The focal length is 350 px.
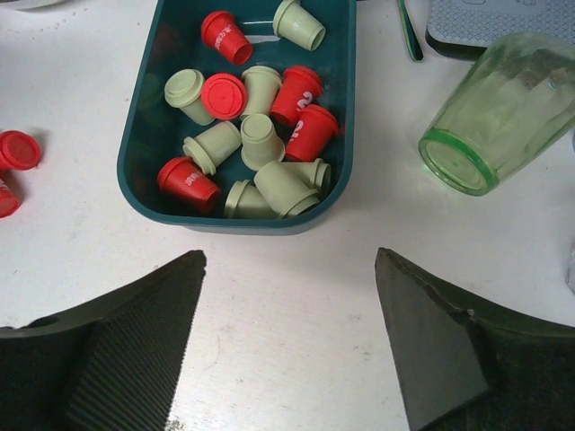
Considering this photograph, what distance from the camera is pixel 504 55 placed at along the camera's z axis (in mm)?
234

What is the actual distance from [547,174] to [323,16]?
0.769 ft

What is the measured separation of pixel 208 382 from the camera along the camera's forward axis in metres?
0.255

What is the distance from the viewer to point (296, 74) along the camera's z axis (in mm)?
289

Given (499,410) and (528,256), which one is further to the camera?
(528,256)

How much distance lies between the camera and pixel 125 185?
0.779 ft

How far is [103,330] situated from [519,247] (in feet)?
0.929

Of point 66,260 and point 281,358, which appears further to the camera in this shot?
point 66,260

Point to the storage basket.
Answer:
[339,90]

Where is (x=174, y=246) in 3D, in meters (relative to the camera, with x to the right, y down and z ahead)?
(-0.095, 0.024, 0.289)

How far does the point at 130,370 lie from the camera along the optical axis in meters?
0.082

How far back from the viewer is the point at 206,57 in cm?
34.1

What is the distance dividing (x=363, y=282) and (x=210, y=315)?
0.389 ft

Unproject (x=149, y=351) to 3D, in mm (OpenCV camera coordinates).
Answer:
(-37, 35, 93)

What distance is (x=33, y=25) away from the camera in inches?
15.31

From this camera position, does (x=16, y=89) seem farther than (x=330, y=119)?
Yes

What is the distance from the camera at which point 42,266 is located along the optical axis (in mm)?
297

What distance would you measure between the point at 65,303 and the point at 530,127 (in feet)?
1.200
